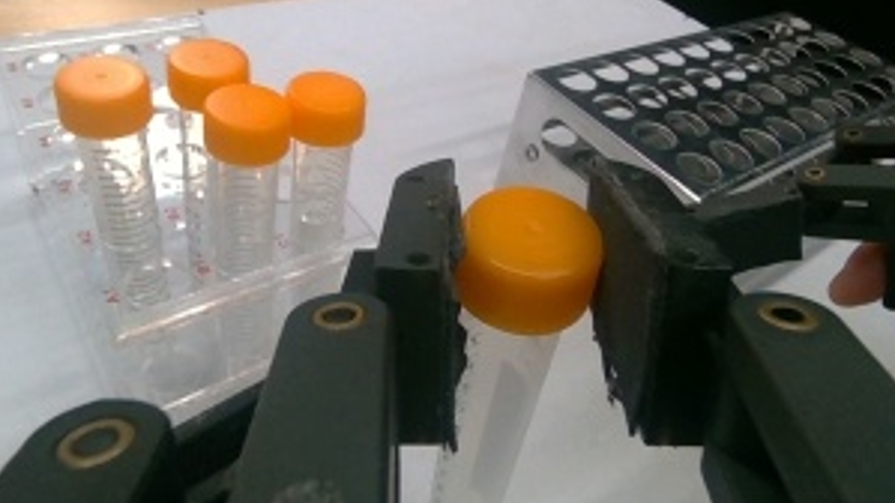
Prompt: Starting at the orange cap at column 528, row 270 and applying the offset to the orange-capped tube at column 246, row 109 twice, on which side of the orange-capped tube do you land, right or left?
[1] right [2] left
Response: [2]

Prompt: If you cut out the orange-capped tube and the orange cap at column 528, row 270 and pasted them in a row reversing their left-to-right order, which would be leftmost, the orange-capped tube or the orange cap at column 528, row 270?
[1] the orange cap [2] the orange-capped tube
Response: [1]

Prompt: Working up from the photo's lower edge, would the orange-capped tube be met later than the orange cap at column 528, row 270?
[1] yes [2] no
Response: [1]

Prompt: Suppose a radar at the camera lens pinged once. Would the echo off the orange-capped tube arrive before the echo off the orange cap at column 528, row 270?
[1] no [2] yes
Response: [1]

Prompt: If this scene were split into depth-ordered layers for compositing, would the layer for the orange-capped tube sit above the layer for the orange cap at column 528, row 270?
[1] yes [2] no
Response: [2]

